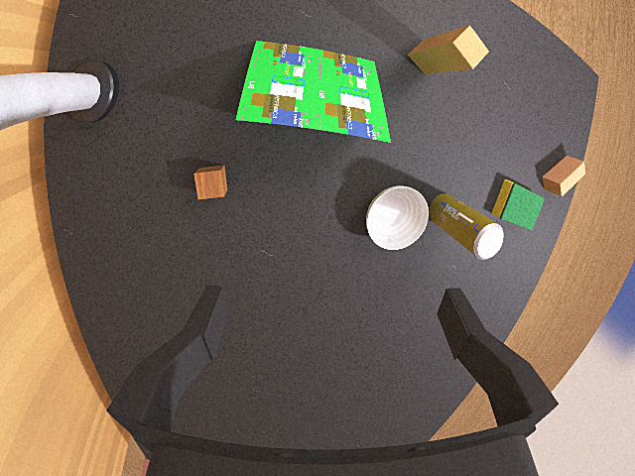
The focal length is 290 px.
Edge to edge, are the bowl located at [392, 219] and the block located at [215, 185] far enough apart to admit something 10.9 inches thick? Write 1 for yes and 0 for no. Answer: 0
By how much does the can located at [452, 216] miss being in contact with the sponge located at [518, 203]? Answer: ~3.6 inches
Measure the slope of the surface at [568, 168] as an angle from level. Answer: ~89°
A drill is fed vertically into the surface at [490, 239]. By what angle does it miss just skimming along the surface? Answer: ~90°
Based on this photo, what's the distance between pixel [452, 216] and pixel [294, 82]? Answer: ~10.9 inches
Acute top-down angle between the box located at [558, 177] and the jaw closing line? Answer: ~34°
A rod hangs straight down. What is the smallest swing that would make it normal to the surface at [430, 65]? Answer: ~90°
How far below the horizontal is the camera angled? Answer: ~63°
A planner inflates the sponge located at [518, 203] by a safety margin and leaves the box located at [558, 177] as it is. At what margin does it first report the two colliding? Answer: ~1.3 inches
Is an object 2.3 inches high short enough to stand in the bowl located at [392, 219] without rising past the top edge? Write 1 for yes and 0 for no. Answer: 0
